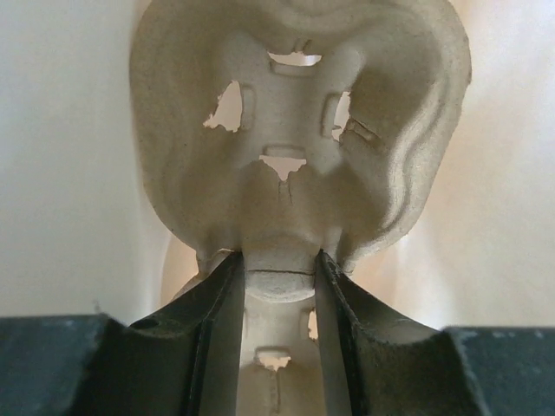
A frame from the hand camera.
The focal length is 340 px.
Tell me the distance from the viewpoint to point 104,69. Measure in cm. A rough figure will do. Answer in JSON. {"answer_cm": 19}
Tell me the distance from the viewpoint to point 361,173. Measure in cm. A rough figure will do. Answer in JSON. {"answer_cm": 14}
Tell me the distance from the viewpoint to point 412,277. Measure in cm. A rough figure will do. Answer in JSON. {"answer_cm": 25}
